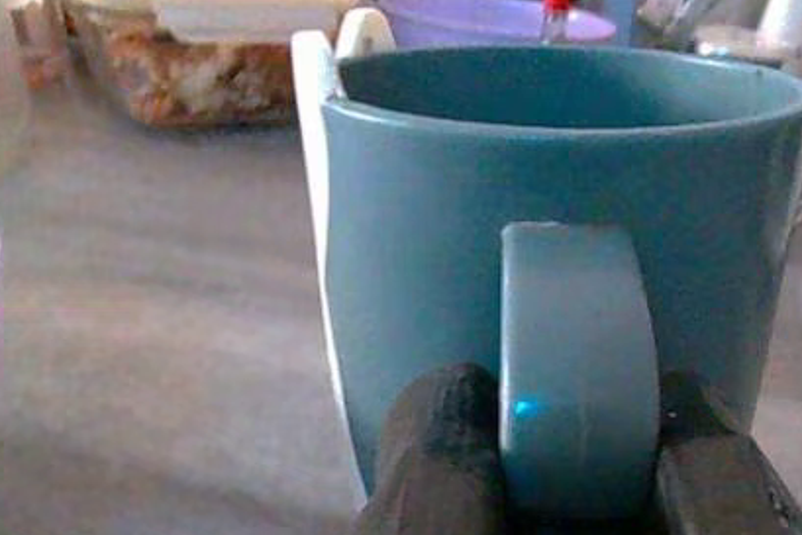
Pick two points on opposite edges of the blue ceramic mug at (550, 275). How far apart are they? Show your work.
Real size ≈ 7.4 cm
Edges: (318, 243), (772, 306)
Size in pixels = √((772 - 318)² + (306 - 243)²) = 458 px
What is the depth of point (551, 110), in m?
0.17
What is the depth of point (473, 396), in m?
0.08
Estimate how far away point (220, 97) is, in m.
0.39
